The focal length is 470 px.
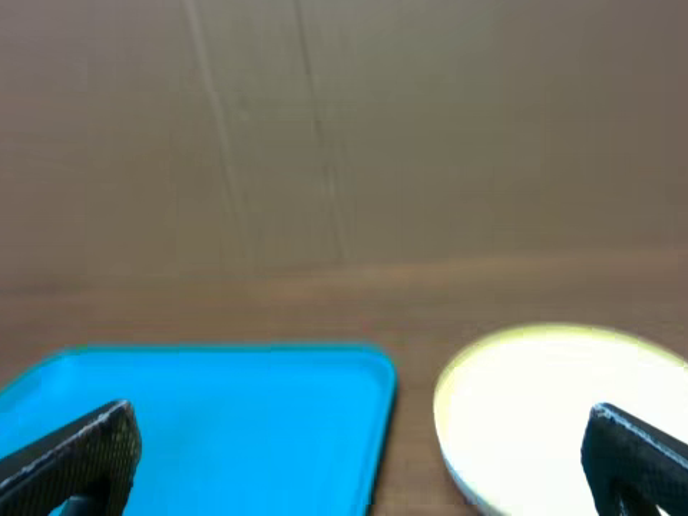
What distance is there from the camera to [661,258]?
1.657 feet

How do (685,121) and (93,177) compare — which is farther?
(93,177)

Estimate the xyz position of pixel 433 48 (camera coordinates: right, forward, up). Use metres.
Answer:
(0.102, 0.521, 0.238)

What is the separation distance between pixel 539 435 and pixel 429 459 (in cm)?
7.8

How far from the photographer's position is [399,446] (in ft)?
1.116

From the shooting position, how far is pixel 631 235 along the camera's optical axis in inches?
21.80

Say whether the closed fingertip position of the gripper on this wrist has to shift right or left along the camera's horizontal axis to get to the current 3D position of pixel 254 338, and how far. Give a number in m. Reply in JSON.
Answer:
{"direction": "left", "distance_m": 0.102}

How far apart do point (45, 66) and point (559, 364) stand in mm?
729

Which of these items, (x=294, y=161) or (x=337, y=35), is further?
(x=294, y=161)

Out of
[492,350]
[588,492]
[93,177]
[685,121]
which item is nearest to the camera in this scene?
[588,492]

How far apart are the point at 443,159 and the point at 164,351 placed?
1.286 feet

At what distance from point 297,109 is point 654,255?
0.456 meters

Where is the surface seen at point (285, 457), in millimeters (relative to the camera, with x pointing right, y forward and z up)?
(-43, 350, -150)

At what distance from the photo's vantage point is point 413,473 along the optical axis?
1.034 ft

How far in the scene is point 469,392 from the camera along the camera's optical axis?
0.355m

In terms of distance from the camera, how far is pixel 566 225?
0.568 m

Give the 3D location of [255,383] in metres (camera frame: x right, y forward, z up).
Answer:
(-0.083, 0.443, -0.119)

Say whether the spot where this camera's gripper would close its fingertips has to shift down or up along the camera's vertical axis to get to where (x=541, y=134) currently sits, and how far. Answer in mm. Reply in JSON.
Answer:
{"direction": "up", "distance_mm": 179}

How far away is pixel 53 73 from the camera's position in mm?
642

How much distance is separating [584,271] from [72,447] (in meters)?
0.538

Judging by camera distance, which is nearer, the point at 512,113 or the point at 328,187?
the point at 512,113

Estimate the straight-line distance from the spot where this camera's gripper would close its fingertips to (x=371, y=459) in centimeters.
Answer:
25.0

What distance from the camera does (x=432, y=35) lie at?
51.6cm

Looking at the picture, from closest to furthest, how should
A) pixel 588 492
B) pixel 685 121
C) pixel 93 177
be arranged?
pixel 588 492
pixel 685 121
pixel 93 177

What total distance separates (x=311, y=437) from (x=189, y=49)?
1.604 ft

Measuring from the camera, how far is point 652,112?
0.495 m

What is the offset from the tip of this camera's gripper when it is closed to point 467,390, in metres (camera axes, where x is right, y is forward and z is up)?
(0.093, 0.261, -0.068)
